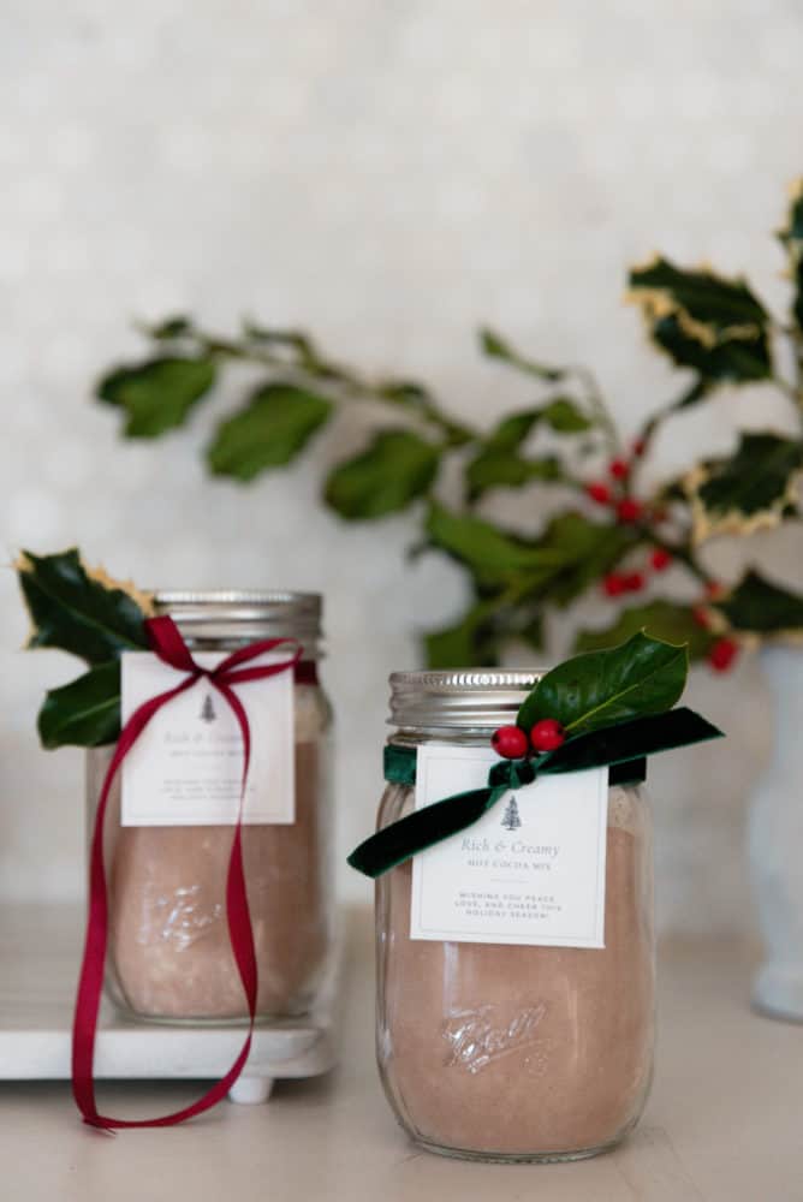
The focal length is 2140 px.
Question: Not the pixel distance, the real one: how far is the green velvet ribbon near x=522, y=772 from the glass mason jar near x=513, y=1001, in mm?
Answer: 62

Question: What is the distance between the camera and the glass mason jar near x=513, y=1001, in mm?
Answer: 578

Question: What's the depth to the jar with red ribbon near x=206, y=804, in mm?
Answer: 649

